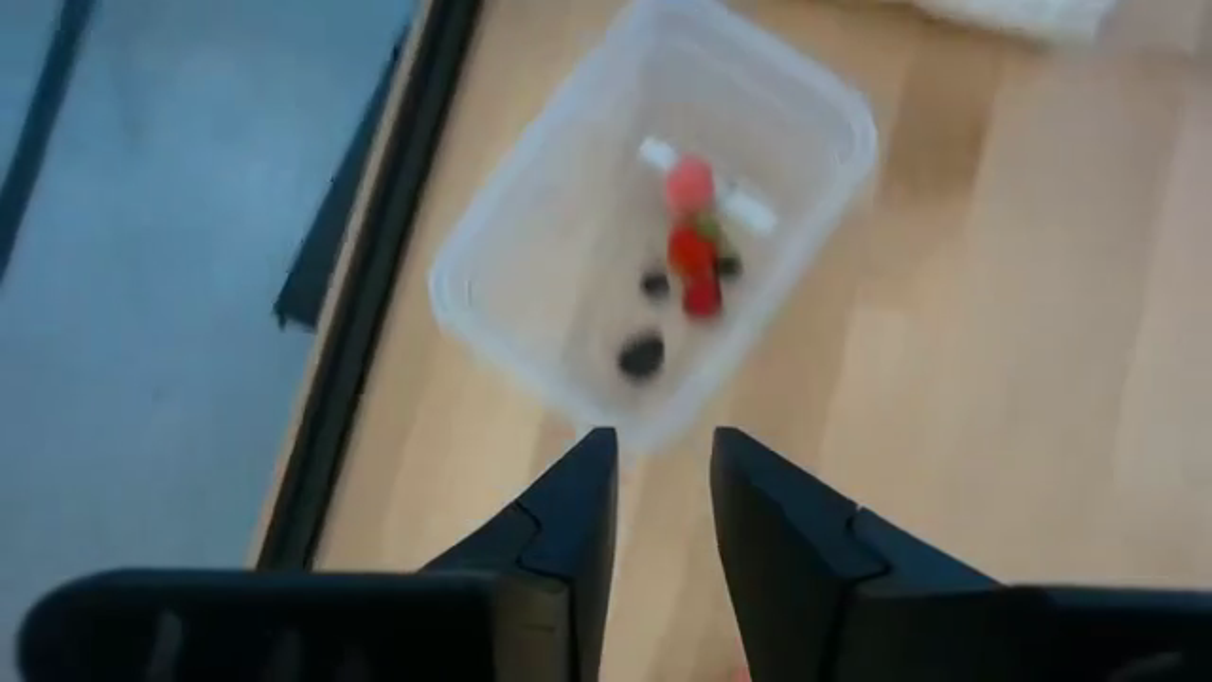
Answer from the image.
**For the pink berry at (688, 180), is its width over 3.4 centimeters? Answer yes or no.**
no

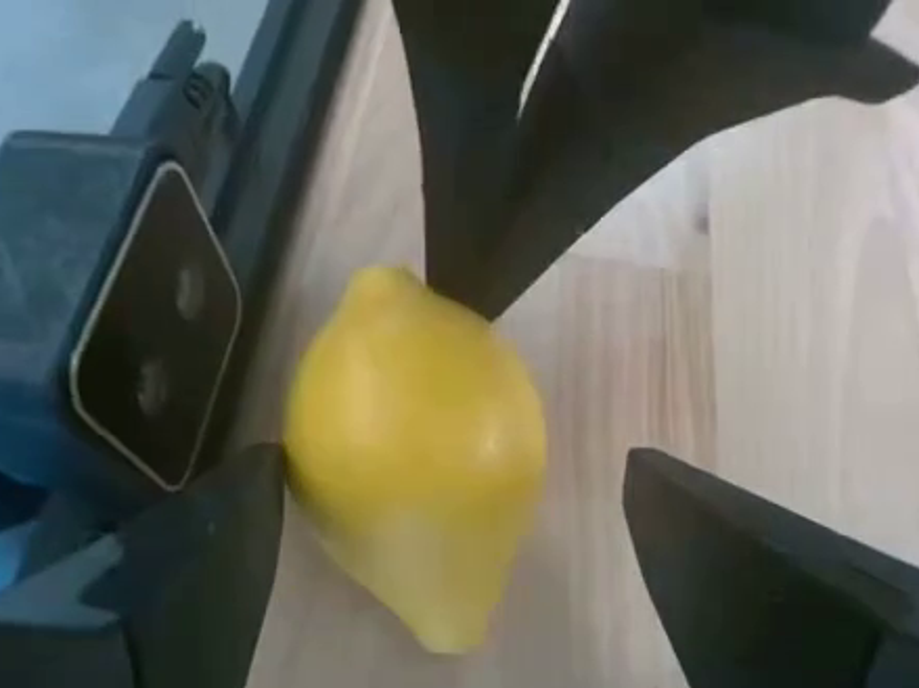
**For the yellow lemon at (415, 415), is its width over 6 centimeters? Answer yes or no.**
no

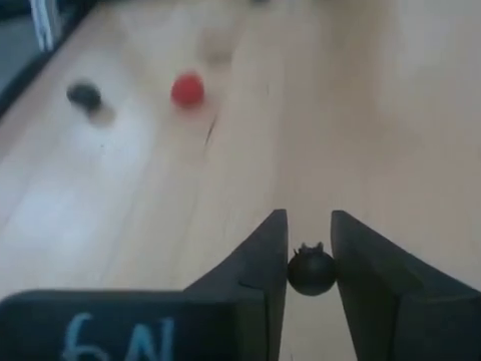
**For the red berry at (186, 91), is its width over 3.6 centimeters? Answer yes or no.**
no

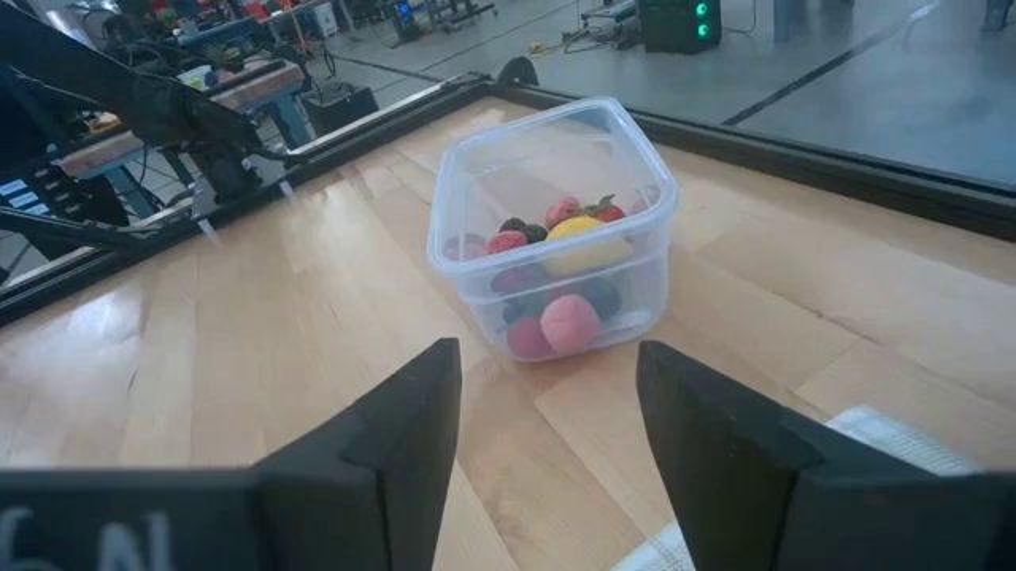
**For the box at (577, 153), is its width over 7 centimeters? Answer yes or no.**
yes

